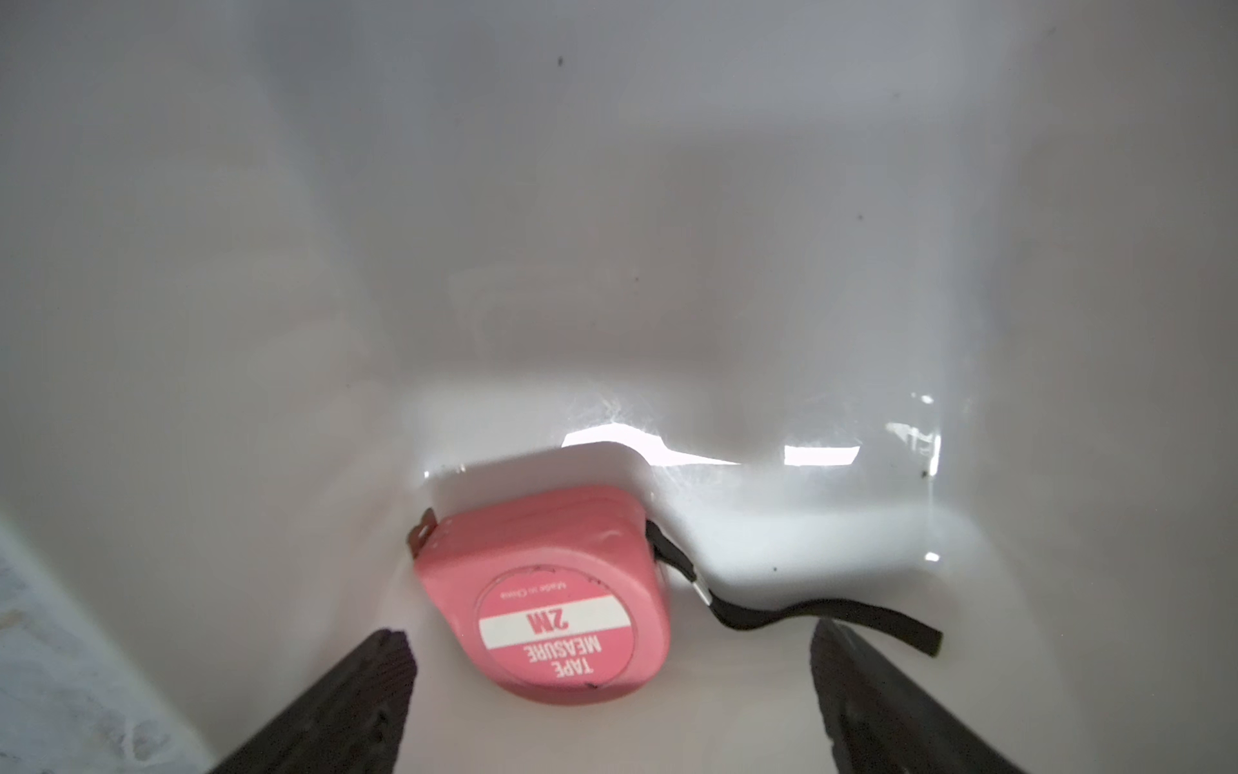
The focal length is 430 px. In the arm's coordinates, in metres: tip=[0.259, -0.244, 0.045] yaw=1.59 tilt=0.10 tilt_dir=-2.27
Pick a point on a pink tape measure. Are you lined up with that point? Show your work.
Pink tape measure: at (543, 582)
Spot straight below the gripper: (616, 604)
Offset right in the image ≈ -0.018 m
Offset up in the image ≈ 0.004 m
Image right, in the arm's axes = (cos(yaw), sin(yaw)) = (cos(1.59), sin(1.59)) = (-0.019, 1.000)
Image up, in the arm's axes = (-sin(yaw), cos(yaw)) = (-1.000, -0.019)
Move = offset right × image right + offset up × image up = -0.018 × (-0.019, 1.000) + 0.004 × (-1.000, -0.019) = (-0.004, -0.018) m
Target = tip + move = (0.259, -0.244) + (-0.004, -0.018) = (0.255, -0.262) m
Length of the move = √((-0.004)² + (-0.018)²) = 0.018 m
Lined up (within 0.02 m)? 0.018 < 0.02, so yes
